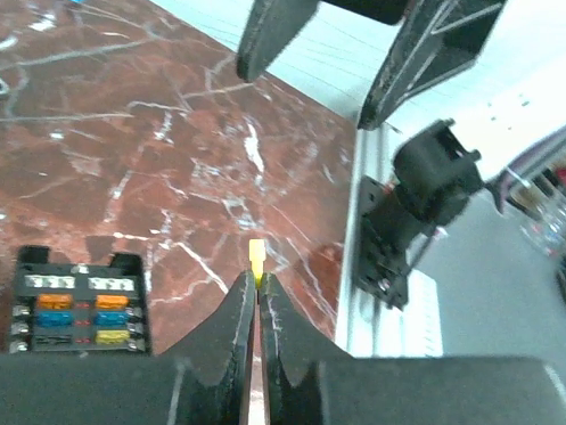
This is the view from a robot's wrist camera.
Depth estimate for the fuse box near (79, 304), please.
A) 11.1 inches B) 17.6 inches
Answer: A) 11.1 inches
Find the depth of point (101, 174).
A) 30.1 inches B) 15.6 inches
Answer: B) 15.6 inches
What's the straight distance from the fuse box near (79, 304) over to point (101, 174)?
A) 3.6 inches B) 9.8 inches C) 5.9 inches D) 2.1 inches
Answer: C) 5.9 inches
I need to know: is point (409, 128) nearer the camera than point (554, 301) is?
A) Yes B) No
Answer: B) No
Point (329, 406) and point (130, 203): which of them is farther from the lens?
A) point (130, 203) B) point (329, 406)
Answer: A) point (130, 203)
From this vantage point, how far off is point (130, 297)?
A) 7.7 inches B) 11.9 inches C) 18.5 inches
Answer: B) 11.9 inches
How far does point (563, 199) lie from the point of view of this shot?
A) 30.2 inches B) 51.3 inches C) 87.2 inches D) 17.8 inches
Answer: A) 30.2 inches
